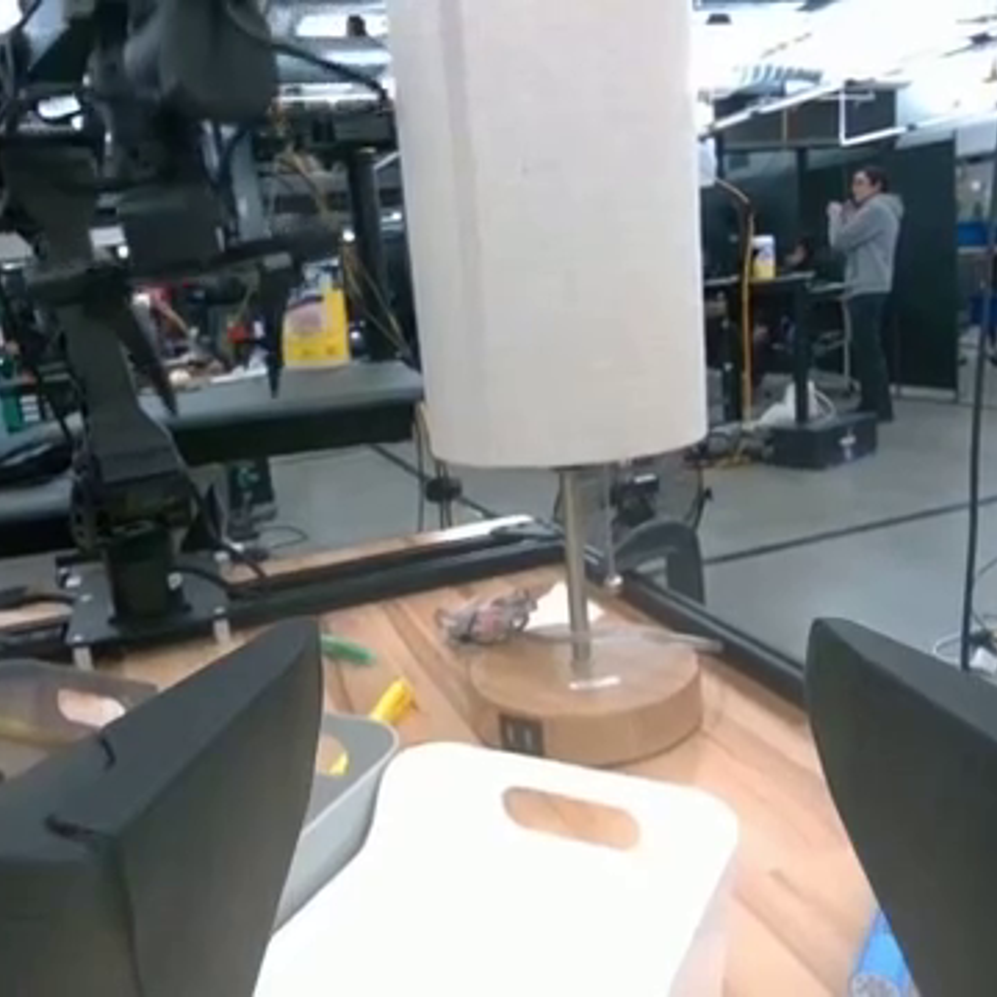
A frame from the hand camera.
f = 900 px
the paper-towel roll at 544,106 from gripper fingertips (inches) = 13.4
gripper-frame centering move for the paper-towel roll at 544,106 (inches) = 0.6 to the right, then 3.2 up
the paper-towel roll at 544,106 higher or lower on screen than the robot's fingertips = higher
